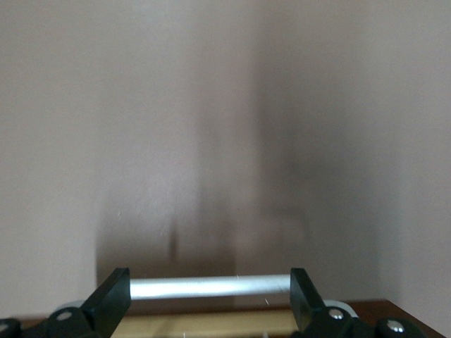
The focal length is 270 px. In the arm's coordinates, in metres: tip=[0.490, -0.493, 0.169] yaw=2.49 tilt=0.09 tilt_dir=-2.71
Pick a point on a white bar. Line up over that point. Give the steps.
White bar: at (174, 290)
Where the gripper would land: (213, 222)
Error right in the picture ≈ -0.038 m
Error up in the picture ≈ -0.053 m
Picture right, in the arm's axes = (cos(yaw), sin(yaw)) = (cos(2.49), sin(2.49)) = (-0.795, 0.606)
Picture up, in the arm's axes = (-sin(yaw), cos(yaw)) = (-0.606, -0.795)
Move = error right · picture right + error up · picture up = -0.038 · (-0.795, 0.606) + (-0.053) · (-0.606, -0.795) = (0.062, 0.019) m
Target = tip + move = (0.490, -0.493) + (0.062, 0.019) = (0.552, -0.474) m
Length of the move = √(0.062² + 0.019²) = 0.065 m
Lined up to begin with (within 0.02 m)? 0.065 ≥ 0.02, so no
